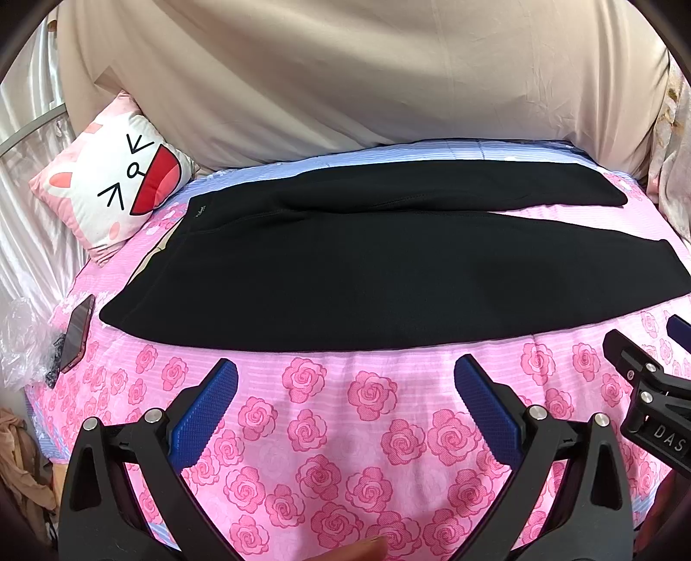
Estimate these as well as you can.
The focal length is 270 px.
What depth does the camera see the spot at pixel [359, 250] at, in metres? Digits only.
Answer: 0.275
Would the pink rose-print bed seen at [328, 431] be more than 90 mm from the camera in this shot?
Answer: Yes.
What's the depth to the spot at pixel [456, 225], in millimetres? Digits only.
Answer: 279
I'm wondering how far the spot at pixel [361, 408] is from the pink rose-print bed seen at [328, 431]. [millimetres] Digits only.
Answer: 29
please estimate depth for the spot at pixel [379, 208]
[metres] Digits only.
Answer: 0.315
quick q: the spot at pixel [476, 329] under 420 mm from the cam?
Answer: Yes.
